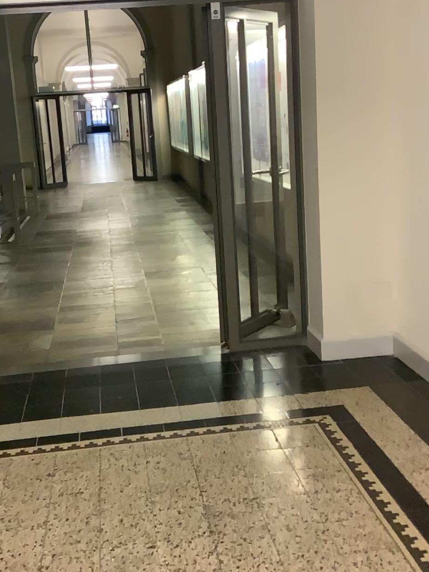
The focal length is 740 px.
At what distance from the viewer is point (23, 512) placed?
2.90m

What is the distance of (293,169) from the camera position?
473 centimetres

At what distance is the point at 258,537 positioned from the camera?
268 cm

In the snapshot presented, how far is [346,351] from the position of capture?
14.8 feet

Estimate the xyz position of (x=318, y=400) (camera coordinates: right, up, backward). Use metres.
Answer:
(0.52, -0.58, -3.86)

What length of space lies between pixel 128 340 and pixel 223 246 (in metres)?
0.94

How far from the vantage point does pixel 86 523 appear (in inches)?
111

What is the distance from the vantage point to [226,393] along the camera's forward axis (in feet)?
13.3

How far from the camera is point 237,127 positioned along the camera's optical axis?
4.49m

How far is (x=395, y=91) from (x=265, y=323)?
1714mm

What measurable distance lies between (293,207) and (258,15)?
1247mm

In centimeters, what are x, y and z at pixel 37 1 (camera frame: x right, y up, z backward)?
(-101, 162, -410)

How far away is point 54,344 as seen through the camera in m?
4.89

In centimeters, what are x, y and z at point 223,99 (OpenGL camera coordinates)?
(5, 113, -445)

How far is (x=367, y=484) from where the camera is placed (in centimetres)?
301

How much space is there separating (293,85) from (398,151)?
2.50 ft
